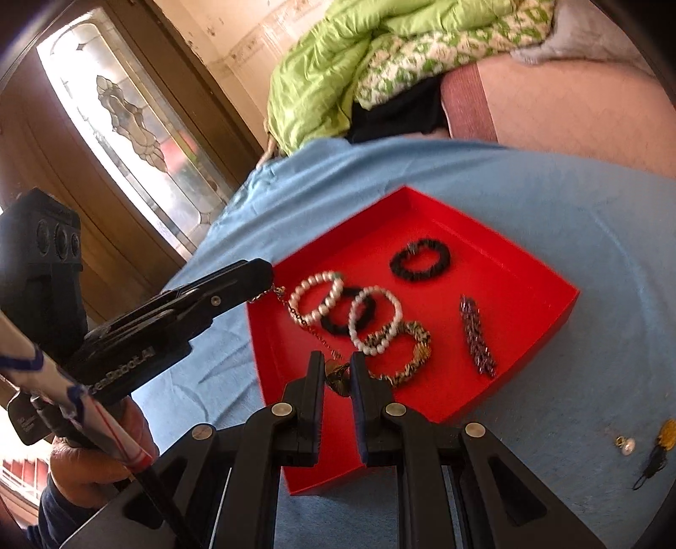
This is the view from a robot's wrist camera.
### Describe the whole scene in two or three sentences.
A shallow tray holding beaded bracelets and other jewelry sits on a blue cloth, with black gripper jaws reaching in from the bottom of the view. On the left, a hand holds another black gripper device near the tray. Behind them are rumpled bedding and a wooden door with a decorative glass panel.

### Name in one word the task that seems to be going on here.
Sorting

### Tell me how far into the scene the spot at pixel (333,99) sits, measured from the camera.
473 millimeters.

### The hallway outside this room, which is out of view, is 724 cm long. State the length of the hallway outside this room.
724 cm

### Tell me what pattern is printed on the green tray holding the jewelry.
The tray is plain red.

